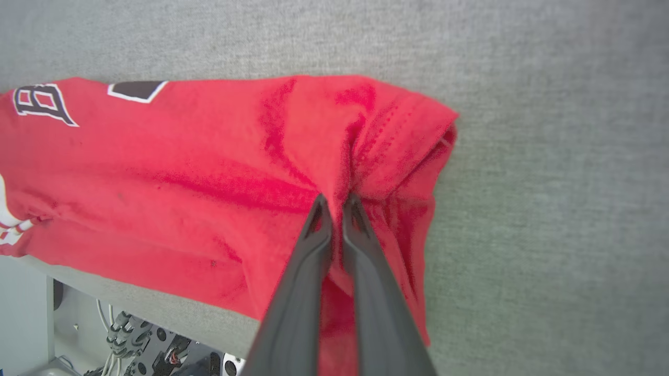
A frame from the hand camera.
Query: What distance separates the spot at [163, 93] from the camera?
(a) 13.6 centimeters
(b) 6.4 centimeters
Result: (a) 13.6 centimeters
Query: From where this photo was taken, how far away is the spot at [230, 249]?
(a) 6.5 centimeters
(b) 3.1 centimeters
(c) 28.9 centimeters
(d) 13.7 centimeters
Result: (d) 13.7 centimeters
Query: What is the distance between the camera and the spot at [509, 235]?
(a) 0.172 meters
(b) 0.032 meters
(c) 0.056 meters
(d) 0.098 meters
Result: (d) 0.098 meters
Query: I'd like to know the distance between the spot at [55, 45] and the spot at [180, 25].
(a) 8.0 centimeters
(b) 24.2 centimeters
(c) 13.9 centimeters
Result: (c) 13.9 centimeters
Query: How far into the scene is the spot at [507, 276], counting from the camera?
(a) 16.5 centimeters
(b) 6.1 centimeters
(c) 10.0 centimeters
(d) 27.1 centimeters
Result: (c) 10.0 centimeters
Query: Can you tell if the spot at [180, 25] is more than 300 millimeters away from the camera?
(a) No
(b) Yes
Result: (a) No
